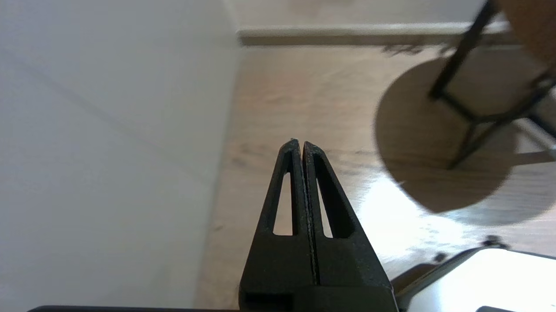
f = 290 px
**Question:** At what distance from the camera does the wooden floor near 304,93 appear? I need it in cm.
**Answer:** roughly 90.7 centimeters

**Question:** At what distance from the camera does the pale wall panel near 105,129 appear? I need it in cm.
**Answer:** roughly 43.1 centimeters

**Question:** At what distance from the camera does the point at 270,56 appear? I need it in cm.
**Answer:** roughly 97.3 centimeters

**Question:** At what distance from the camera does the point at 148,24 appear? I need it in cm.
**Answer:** roughly 50.7 centimeters

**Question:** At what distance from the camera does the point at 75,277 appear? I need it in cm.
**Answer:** roughly 39.9 centimeters

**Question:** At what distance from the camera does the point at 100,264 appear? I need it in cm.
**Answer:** roughly 44.2 centimeters

